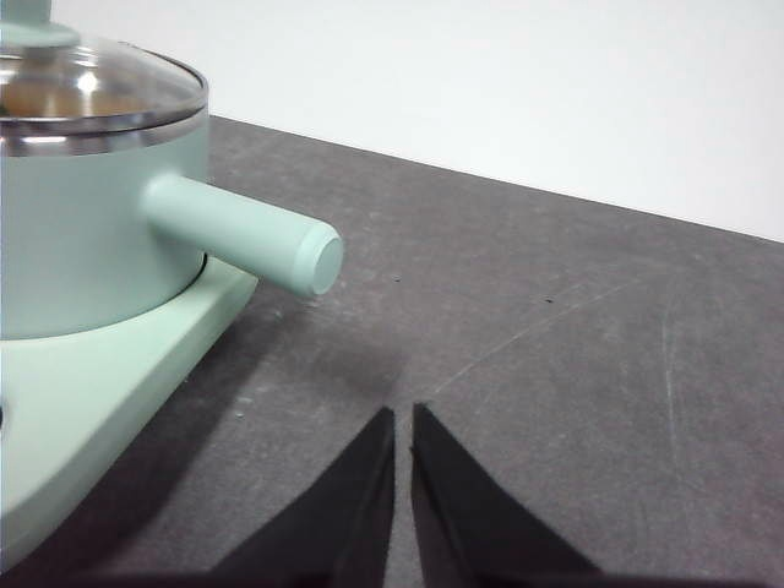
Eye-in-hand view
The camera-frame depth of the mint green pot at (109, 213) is 22.3 cm.
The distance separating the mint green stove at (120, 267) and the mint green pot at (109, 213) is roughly 2.7 cm.
